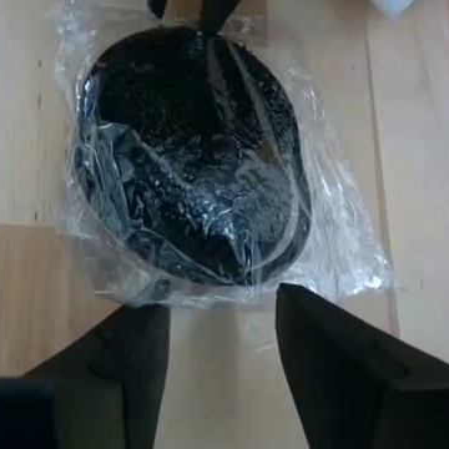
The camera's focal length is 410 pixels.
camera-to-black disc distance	0.12 metres
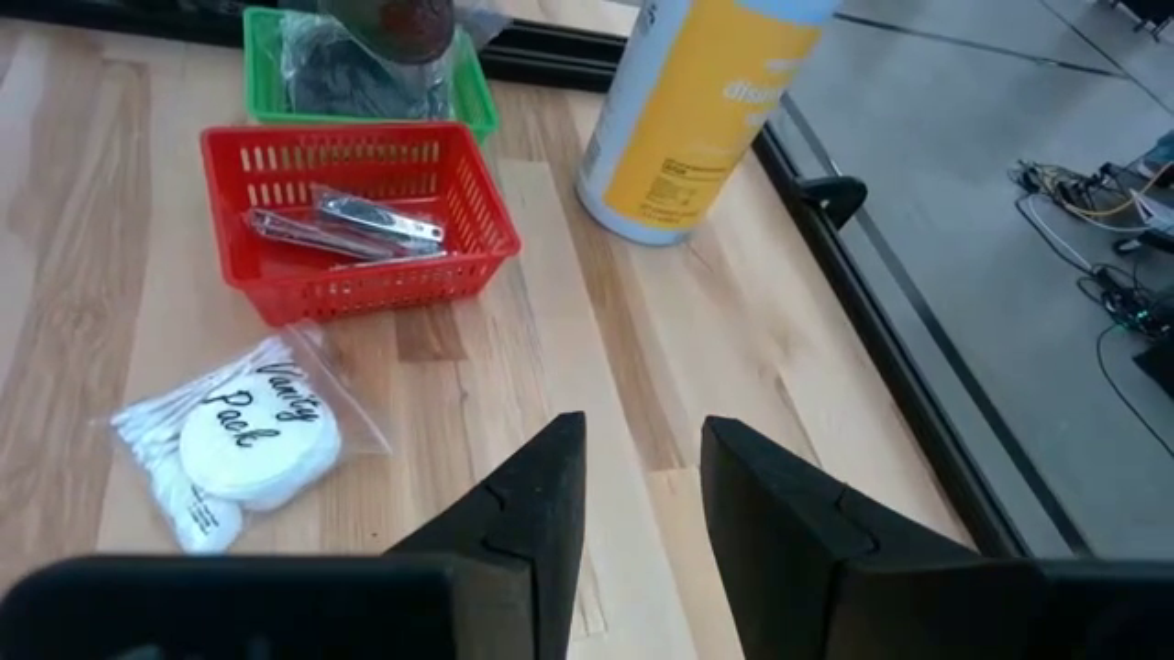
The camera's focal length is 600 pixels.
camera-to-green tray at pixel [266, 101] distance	0.37 metres
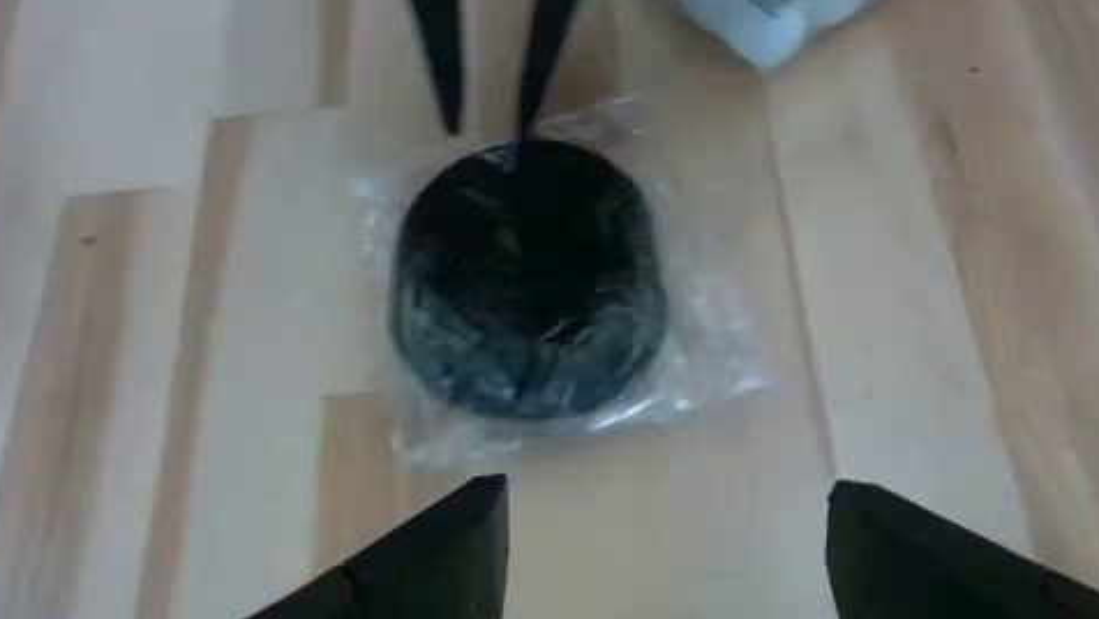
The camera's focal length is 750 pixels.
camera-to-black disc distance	0.21 metres
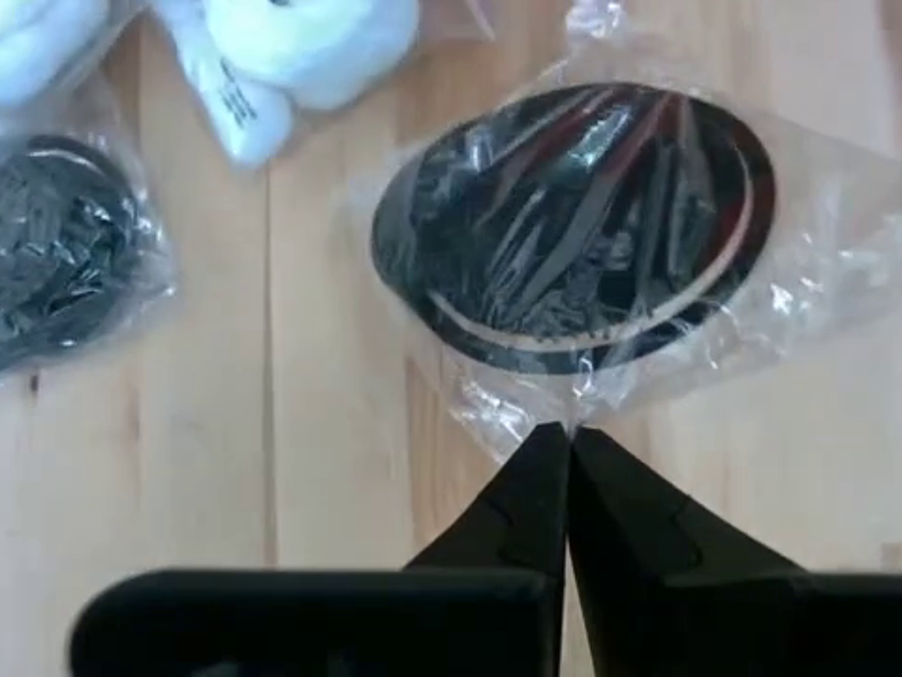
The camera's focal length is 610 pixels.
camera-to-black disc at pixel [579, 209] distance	0.20 metres
